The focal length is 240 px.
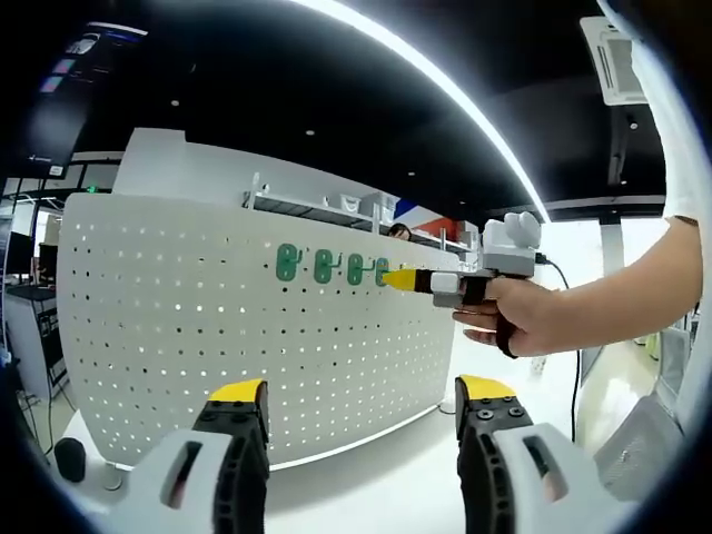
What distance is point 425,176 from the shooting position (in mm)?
3336

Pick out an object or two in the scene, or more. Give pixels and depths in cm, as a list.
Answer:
- white pegboard mounting plate (200,323): 21.2 cm
- white table (367,468): 27.5 cm

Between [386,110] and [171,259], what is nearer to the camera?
[171,259]

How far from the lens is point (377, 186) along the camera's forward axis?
140.76 inches

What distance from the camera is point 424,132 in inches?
93.60

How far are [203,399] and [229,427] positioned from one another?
21.9 centimetres

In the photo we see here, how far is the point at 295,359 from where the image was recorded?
280mm

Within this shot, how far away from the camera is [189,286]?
0.20 meters

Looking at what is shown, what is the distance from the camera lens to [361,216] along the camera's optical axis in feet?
9.22

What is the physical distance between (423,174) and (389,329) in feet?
11.22

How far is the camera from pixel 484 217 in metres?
4.72

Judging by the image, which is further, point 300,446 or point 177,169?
point 177,169

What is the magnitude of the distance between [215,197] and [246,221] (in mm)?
2617

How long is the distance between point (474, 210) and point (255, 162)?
421.1 cm

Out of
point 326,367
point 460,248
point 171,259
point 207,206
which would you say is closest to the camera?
point 171,259

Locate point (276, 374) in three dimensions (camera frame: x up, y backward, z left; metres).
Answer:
(-0.129, -0.264, 0.104)

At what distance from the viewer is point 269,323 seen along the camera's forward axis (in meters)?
0.26

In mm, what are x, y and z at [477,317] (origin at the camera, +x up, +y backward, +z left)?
(-57, -264, -148)
